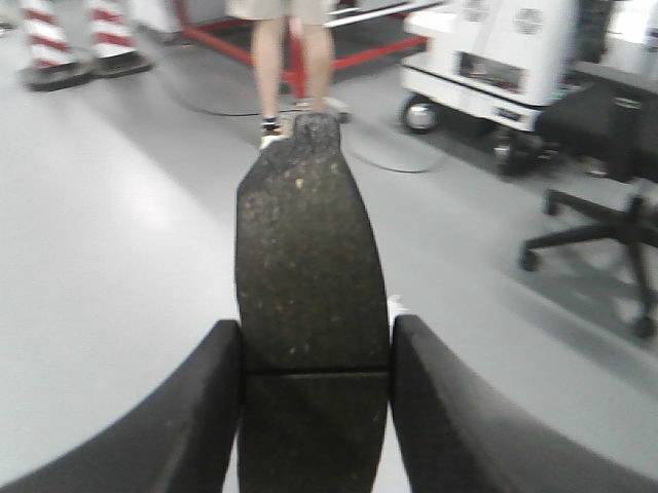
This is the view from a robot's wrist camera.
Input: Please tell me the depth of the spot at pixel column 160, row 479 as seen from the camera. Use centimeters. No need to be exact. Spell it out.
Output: six centimetres
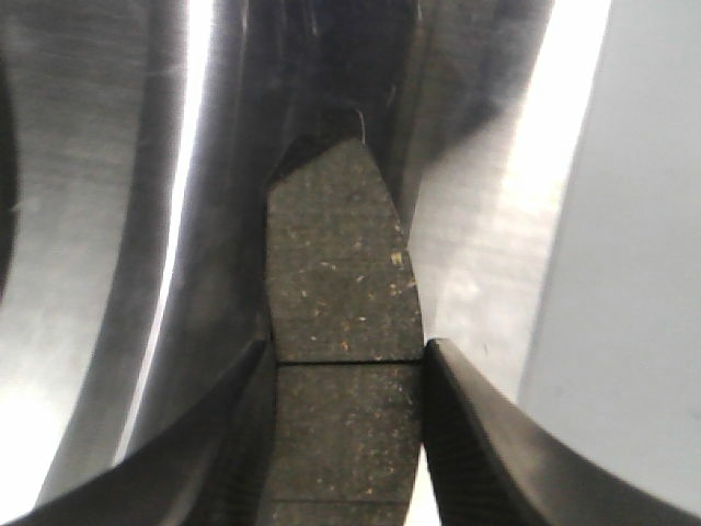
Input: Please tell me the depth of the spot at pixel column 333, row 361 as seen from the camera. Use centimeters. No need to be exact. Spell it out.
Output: twelve centimetres
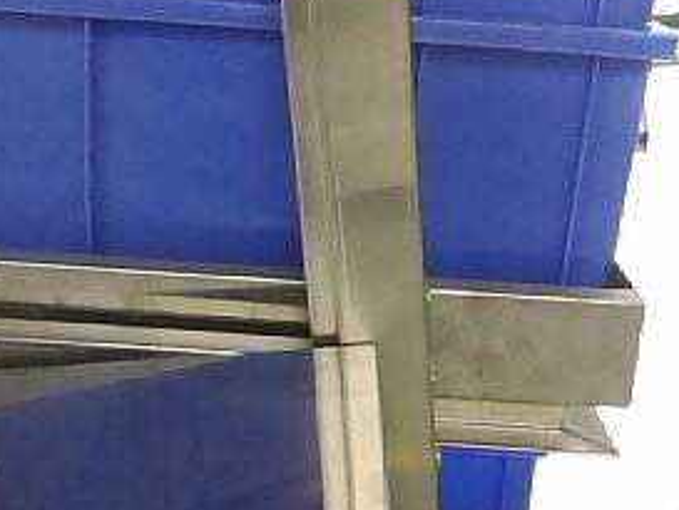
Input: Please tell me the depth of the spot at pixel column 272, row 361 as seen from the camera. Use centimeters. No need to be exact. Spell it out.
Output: sixty-four centimetres
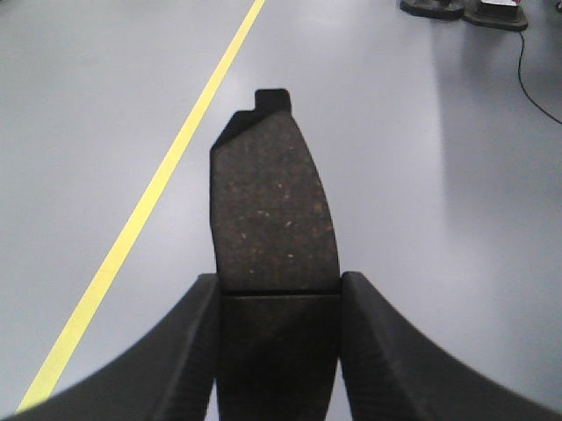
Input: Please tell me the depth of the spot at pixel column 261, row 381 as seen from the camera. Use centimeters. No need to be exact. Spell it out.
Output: thirteen centimetres
